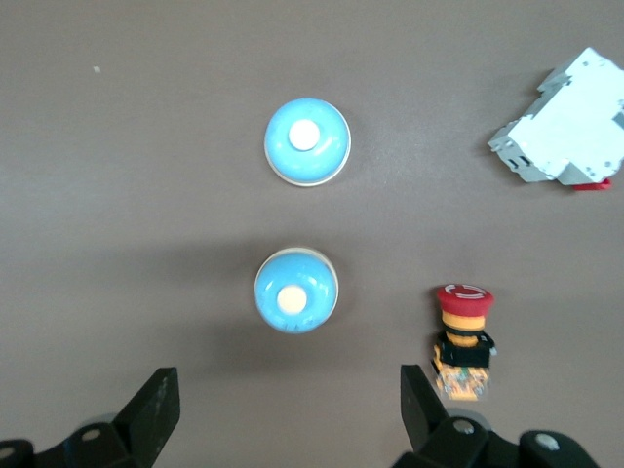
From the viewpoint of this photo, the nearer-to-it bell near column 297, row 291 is 10.3 in away.
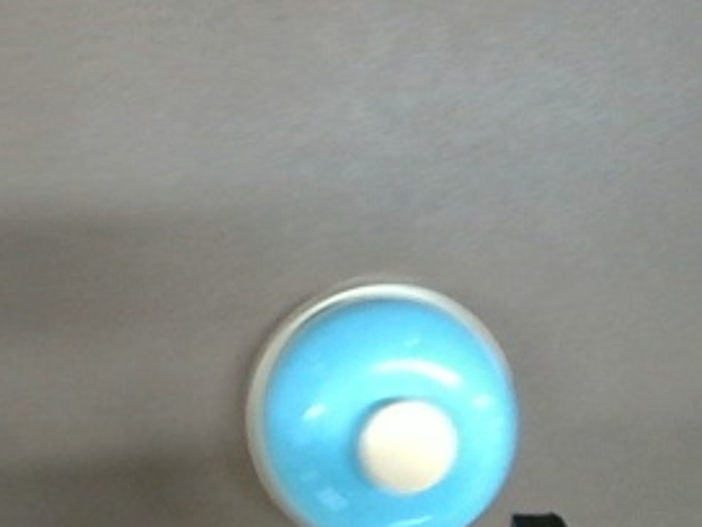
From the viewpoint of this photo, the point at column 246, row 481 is 10.0 in away.
